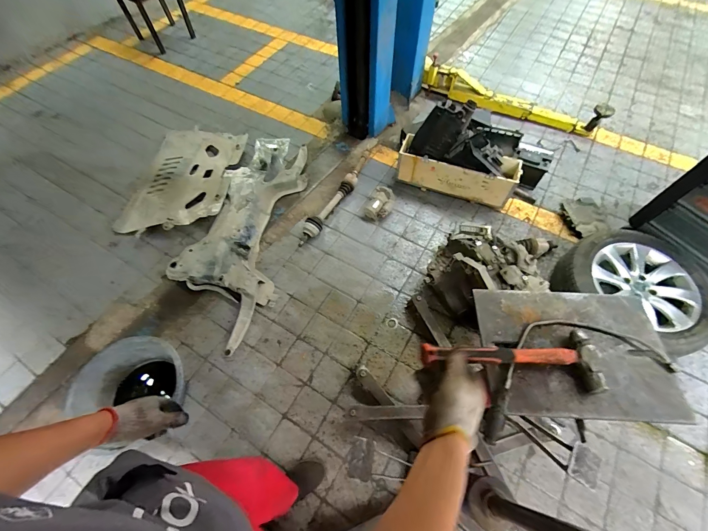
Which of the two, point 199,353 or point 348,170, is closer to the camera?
point 199,353

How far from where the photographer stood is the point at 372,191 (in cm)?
189.4

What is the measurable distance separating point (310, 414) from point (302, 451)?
14.1 cm

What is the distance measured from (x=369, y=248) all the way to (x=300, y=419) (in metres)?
0.94

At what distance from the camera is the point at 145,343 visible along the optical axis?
4.506 ft

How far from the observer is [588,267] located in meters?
1.40

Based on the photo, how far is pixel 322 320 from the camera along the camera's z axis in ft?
5.09

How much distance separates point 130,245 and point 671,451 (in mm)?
2747

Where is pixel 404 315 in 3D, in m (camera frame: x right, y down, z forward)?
(0.255, 0.252, 1.568)

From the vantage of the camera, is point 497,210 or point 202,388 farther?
point 497,210

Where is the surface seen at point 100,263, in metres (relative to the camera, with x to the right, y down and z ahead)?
(-1.424, -0.011, 1.757)

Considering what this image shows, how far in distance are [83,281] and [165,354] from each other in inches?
28.86

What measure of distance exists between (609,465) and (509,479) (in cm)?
40.5

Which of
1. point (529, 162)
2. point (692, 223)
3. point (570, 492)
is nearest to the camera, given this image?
point (570, 492)

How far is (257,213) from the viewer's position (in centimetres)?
180.8

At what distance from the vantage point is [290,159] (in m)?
2.14

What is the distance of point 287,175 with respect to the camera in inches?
77.87

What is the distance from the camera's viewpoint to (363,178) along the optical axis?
203.2cm

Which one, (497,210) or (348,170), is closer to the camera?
(497,210)

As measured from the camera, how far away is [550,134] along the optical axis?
2.14 metres

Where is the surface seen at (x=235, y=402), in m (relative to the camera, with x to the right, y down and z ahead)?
(-0.528, 0.607, 1.390)

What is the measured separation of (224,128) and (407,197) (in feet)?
4.75

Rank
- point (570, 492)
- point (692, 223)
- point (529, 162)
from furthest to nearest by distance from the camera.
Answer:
point (529, 162) > point (692, 223) > point (570, 492)
